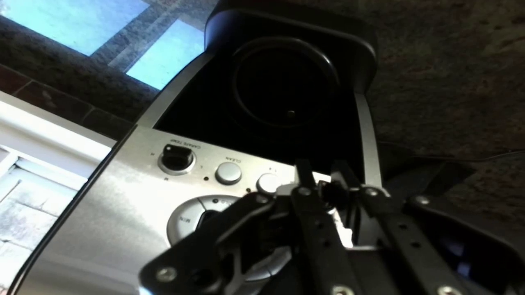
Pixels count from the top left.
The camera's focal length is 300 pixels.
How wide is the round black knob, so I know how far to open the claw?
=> 1.9 cm
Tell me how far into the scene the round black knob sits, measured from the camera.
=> 16.5 cm
